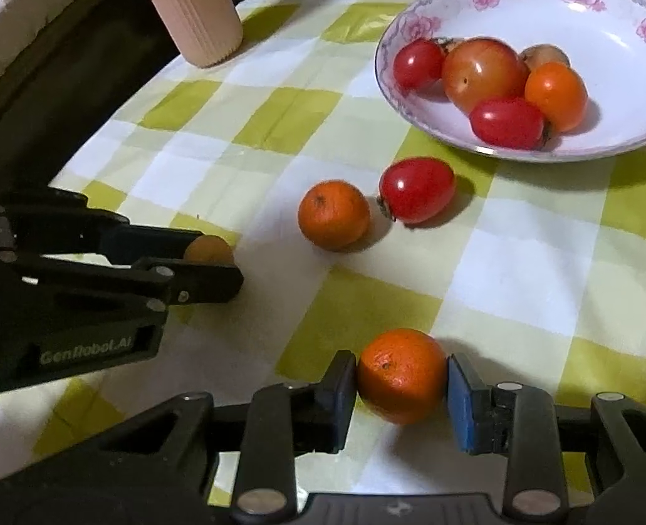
Along the camera's viewing axis, the tangerine at column 402, row 374 is 137 mm out.
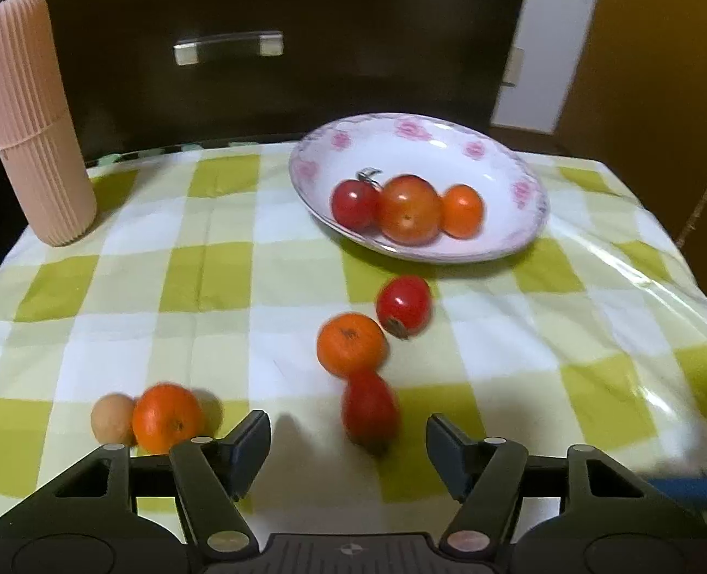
Along the camera's viewing axis, the point at column 106, row 168 is 328 mm out.
